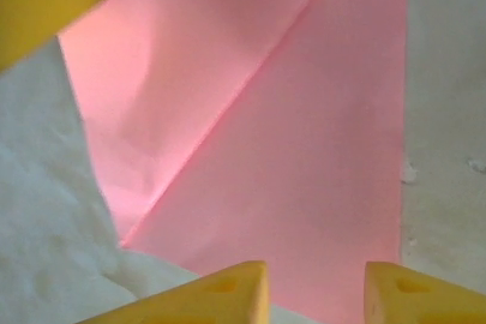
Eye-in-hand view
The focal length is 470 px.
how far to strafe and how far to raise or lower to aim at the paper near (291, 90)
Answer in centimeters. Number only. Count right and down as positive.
[-0.6, -2.6]
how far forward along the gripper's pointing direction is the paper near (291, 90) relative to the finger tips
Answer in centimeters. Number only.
3.7
